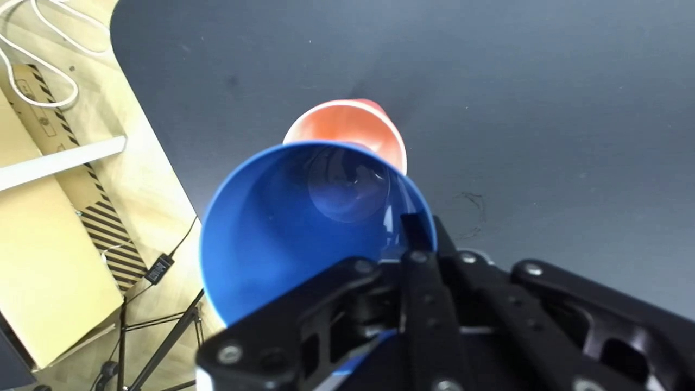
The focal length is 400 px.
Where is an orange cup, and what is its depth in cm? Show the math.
Location: (346, 120)
Endpoints: (302, 115), (402, 141)
Apparent size = √((402 - 302)² + (141 - 115)²) = 103 px
True size ≈ 7.1 cm
Distance = focal length × true size / apparent size = 400 × 7.1 / 103 = 27.6 cm
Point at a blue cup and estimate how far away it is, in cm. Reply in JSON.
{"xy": [278, 216], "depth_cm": 22.2}
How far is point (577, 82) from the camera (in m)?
0.394
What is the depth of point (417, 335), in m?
0.085
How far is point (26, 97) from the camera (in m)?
1.171
